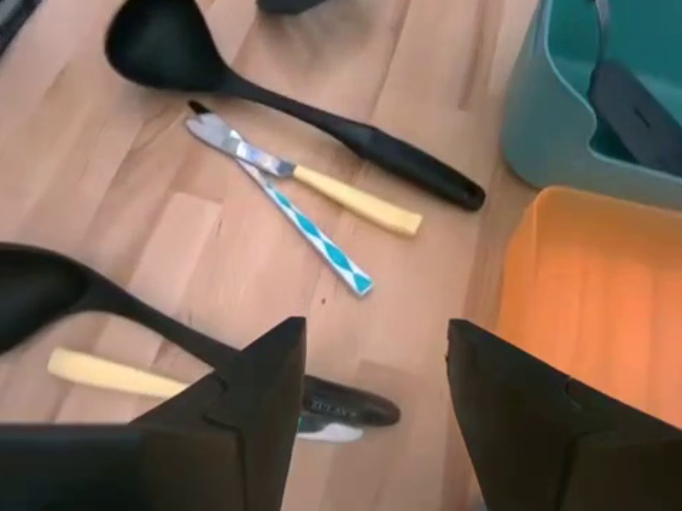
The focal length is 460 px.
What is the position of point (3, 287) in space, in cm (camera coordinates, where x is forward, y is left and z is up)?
(29.8, 22.1, -2.1)

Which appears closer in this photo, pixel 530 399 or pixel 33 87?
pixel 530 399

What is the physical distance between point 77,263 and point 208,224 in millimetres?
95

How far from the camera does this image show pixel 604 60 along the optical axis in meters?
0.39

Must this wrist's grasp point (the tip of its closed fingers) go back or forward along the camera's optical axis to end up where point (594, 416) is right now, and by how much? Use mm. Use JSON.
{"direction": "back", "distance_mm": 47}

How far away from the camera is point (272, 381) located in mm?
72

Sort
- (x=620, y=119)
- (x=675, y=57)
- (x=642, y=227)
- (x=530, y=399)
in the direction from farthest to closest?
1. (x=675, y=57)
2. (x=620, y=119)
3. (x=642, y=227)
4. (x=530, y=399)

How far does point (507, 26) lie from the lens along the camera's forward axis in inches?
18.20

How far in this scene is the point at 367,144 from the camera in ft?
1.22

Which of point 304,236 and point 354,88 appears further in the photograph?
point 354,88

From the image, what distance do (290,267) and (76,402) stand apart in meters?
0.17

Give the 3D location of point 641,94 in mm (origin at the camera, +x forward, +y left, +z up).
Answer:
(390, -255, 137)

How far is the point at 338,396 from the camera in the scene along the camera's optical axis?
303 mm

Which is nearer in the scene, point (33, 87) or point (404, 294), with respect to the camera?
point (404, 294)

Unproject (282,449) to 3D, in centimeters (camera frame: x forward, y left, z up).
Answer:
(8.2, 1.1, -3.5)

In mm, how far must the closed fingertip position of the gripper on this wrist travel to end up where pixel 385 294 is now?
242

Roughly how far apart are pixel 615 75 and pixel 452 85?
134 millimetres

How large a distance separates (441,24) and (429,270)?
262 millimetres

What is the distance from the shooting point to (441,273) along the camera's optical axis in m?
0.36

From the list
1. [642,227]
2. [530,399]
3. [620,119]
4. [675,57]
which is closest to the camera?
[530,399]

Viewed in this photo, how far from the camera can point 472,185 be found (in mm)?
373

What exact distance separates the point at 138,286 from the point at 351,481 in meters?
0.21

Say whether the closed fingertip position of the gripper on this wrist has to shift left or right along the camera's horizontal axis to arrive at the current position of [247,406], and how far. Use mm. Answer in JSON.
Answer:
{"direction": "left", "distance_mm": 23}

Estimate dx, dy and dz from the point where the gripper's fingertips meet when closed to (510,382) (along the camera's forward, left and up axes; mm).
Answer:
(-35, -17, -1)

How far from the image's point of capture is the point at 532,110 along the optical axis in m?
0.33

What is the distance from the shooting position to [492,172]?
0.40m

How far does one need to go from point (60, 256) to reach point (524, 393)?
33.5 cm
